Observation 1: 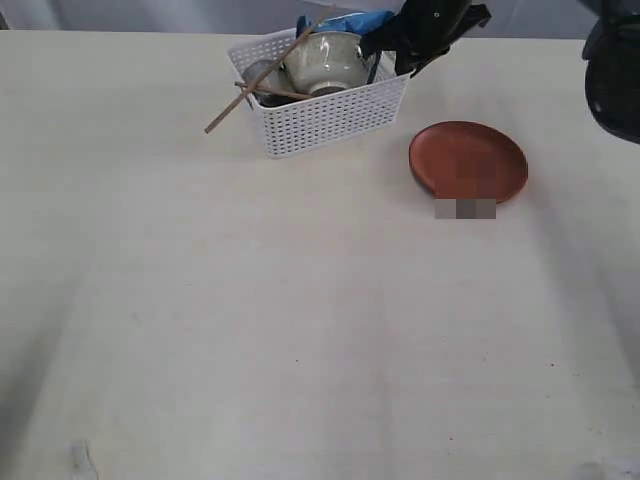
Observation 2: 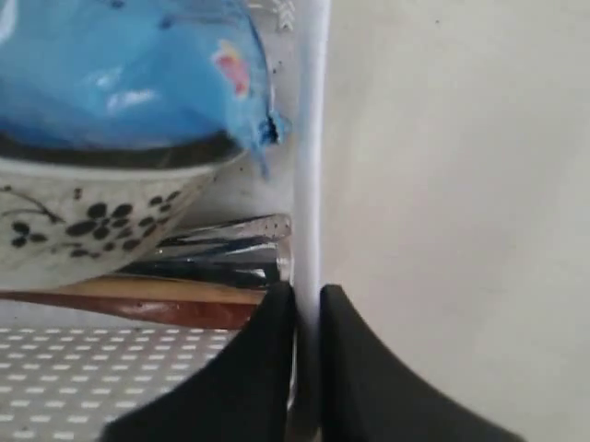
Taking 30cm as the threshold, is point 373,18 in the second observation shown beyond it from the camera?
Nope.
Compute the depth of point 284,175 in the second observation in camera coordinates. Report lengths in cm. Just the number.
19.5
